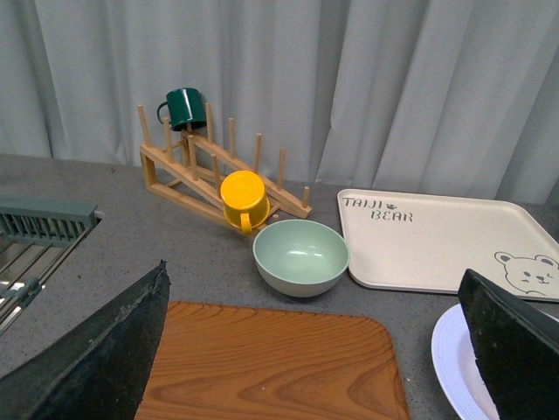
**Question:** Could you estimate how far the spot at pixel <557, 340> is from the camera? Tell me briefly.
**Answer:** The spot at pixel <557, 340> sits 7.0cm from the camera.

**Question:** Given the spot at pixel <213, 122> and the spot at pixel <135, 319>, return the one farther from the camera. Use a full sentence.
**Answer:** Of the spot at pixel <213, 122> and the spot at pixel <135, 319>, the one farther from the camera is the spot at pixel <213, 122>.

**Question:** At what distance from the camera does the spot at pixel <436, 274> appear? Use a full sentence.
**Answer:** The estimated depth of the spot at pixel <436, 274> from the camera is 54.5cm.

